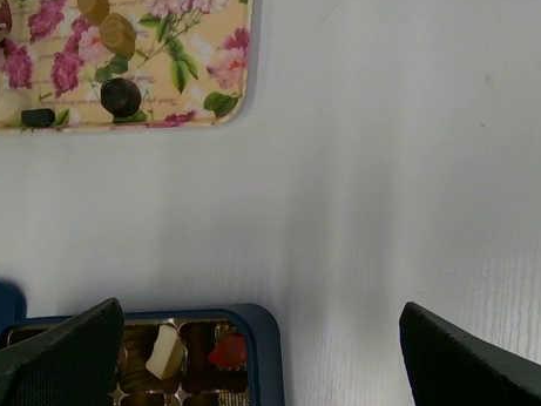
distance from camera to the small dark chocolate at pixel <119, 96>, in mm?
329
Tell me how far the end effector's fingertips are from the tray at pixel <187, 67>. (Unit: mm)
245
How far do I need to slide sideways to line up with the small dark chocolate at pixel <119, 96>, in mm?
left by 105
